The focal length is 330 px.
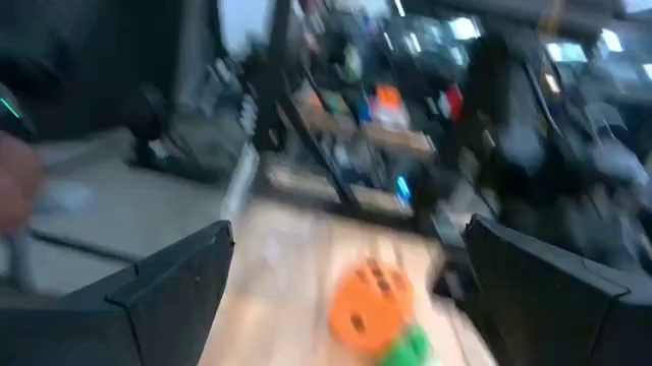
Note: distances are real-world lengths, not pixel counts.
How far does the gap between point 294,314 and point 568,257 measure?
38.7cm

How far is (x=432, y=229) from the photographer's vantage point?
2.252 ft

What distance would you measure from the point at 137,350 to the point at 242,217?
0.562 metres

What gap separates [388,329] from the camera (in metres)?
0.368

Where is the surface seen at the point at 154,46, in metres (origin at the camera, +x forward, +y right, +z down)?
(3.425, -1.762, -1.398)

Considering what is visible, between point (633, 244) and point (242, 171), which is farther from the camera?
point (242, 171)

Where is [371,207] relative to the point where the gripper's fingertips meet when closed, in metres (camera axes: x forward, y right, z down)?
(0.607, 0.090, 0.040)

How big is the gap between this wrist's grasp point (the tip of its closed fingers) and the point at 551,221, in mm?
251

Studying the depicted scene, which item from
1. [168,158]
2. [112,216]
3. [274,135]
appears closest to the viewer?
[274,135]

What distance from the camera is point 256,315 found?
1.324 ft

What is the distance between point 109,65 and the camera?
9.685ft

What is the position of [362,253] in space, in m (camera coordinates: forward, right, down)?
(0.582, 0.066, 0.127)

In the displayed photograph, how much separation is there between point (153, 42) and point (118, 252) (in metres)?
2.638

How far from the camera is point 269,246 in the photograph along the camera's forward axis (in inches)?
21.34

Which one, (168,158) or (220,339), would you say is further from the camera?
(168,158)

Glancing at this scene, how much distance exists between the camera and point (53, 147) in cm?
253.9

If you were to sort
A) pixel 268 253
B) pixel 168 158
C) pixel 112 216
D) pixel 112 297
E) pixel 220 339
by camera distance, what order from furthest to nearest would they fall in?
pixel 112 216 > pixel 168 158 > pixel 268 253 > pixel 220 339 > pixel 112 297

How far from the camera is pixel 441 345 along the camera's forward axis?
42.3 cm

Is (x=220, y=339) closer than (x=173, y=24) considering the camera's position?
Yes

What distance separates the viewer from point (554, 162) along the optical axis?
0.956 feet

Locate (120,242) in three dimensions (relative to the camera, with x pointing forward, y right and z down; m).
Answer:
(1.664, -1.025, 0.311)

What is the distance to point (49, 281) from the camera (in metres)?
1.345

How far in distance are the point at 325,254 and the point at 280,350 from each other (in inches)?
8.15

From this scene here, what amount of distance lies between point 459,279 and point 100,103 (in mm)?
3535

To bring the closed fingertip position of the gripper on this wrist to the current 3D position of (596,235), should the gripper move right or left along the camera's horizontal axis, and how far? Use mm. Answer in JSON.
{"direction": "right", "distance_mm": 190}

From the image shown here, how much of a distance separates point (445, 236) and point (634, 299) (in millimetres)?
657

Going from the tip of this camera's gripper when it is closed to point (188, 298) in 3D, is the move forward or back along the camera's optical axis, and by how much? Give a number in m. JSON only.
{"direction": "back", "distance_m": 0.030}
